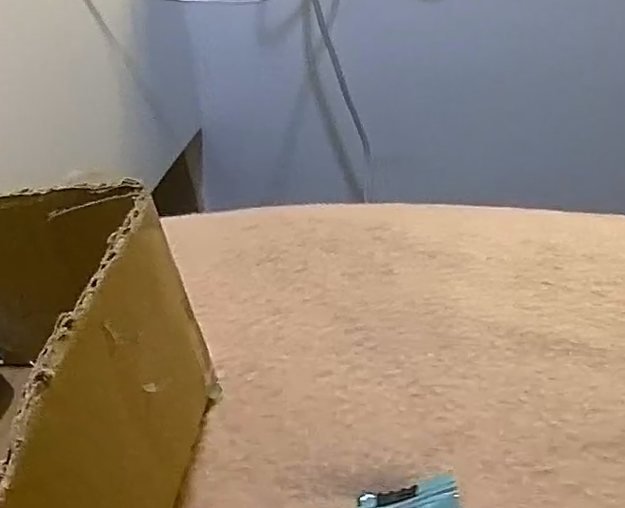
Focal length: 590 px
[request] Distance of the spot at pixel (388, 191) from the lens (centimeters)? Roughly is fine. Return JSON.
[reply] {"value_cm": 68}
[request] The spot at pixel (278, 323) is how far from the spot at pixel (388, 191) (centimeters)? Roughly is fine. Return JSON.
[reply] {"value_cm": 51}
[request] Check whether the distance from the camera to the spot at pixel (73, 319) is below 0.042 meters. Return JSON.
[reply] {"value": false}
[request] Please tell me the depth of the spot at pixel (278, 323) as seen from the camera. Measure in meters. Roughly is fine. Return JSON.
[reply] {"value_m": 0.18}
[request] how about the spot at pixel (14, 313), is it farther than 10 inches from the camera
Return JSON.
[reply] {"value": false}
